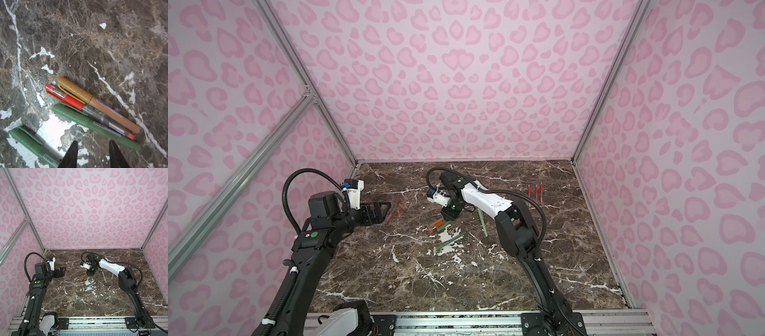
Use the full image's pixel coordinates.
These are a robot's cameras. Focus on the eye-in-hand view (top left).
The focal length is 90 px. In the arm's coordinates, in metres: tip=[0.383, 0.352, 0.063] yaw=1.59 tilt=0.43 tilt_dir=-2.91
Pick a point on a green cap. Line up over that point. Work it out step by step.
Green cap: at (24, 138)
Where the gripper would land: (95, 117)
Gap right in the image ≈ -0.110 m
Gap up in the image ≈ -0.031 m
Image right, in the arm's axes = (cos(yaw), sin(yaw)) = (cos(1.59), sin(1.59)) = (-0.019, 1.000)
Image up, in the arm's axes = (-sin(yaw), cos(yaw)) = (-1.000, -0.019)
Move = gap right × image right + gap up × image up = -0.110 × (-0.019, 1.000) + (-0.031) × (-1.000, -0.019) = (0.033, -0.109) m
Target = tip + move = (0.383, 0.352) + (0.033, -0.109) = (0.416, 0.243) m
Length of the move = √(0.033² + (-0.109)²) = 0.114 m
Lined up before moving (within 0.02 m)? 0.114 ≥ 0.02, so no
